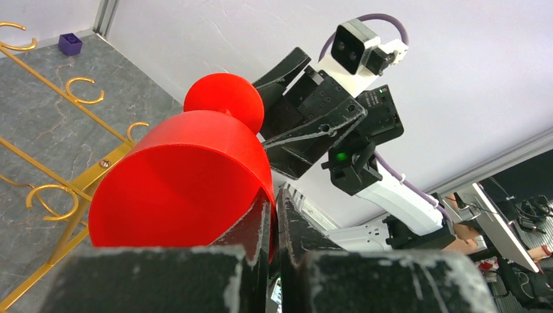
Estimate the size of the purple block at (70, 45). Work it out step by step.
True size ≈ 5.1 cm
Edges: (70, 33), (70, 55)
Size in pixels = 55 − 33 = 22 px
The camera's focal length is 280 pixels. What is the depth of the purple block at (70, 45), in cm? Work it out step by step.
Depth = focal length × true size / size in pixels = 280 × 5.1 / 22 = 64.9 cm
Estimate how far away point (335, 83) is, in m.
0.30
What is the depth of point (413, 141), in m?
0.75
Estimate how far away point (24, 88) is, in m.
0.58
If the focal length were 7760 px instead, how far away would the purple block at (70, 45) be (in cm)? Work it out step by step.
Depth = focal length × true size / size in pixels = 7760 × 5.1 / 22 = 1798.9 cm
